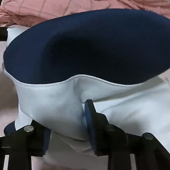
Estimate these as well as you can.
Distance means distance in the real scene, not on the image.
1. Please compute the straight-line distance between the spot at 163,13 and the spot at 13,142. Tell me briefly.
33.0 in
2. Please compute the straight-line distance between the spot at 30,106 and the spot at 0,115. Tell me briefly.
6.0 in
3. Please compute the straight-line distance between the spot at 82,9 and the spot at 97,128. Tell me briefly.
23.8 in
4. Tell which is farther away: the spot at 30,106 or the spot at 13,142. Tell me briefly.
Farther: the spot at 30,106
5. Find the distance between the spot at 82,9 and the camera. Tell me briefly.
Approximately 21.3 in.
6. 10 in — is the spot at 0,115 closer than that to the camera? (Y/N)
Y
7. Which is closer to the camera if you compare the spot at 163,13 and the spot at 97,128? Tell me briefly.
The spot at 97,128 is nearer.
8. Checking: how far is the spot at 55,146 from my camera right now? Tell me briefly.
The depth is 6.6 in.
